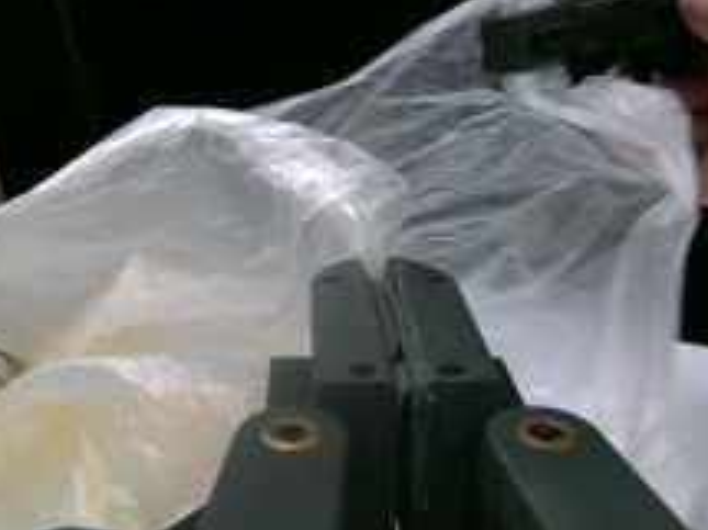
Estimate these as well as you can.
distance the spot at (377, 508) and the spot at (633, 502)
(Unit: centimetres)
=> Around 2.9 centimeters
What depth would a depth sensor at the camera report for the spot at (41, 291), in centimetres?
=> Around 17.7 centimeters
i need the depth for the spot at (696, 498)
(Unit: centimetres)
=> Around 43.0 centimeters
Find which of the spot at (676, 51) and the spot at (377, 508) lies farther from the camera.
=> The spot at (676, 51)
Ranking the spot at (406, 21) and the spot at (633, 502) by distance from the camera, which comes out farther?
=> The spot at (406, 21)
